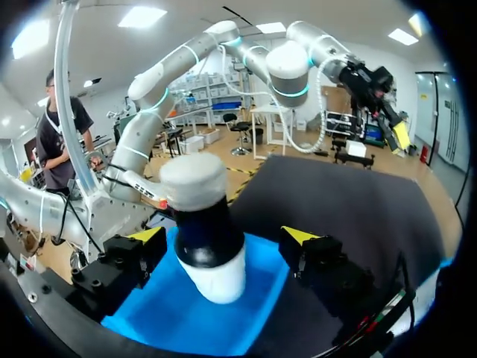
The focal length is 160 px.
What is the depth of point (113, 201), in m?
0.33
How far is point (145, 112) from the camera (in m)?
0.44
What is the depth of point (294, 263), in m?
0.08
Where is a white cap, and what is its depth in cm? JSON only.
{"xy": [194, 178], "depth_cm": 8.4}
